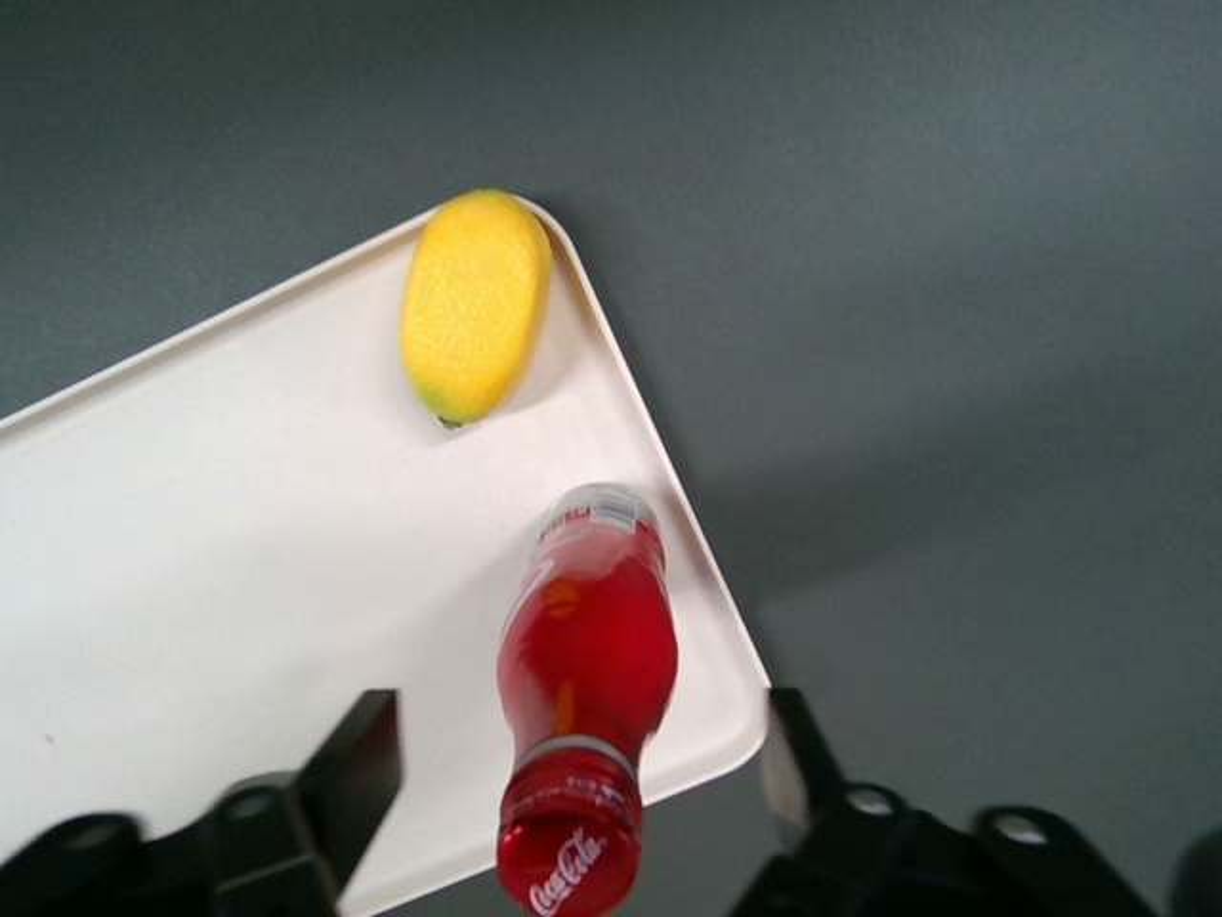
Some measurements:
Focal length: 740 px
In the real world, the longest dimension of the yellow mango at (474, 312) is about eighty-three millimetres.
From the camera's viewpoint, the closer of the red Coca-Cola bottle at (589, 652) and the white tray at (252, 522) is the red Coca-Cola bottle.
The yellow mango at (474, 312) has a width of forty-eight millimetres.
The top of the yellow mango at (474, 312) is forty-eight millimetres above the table.
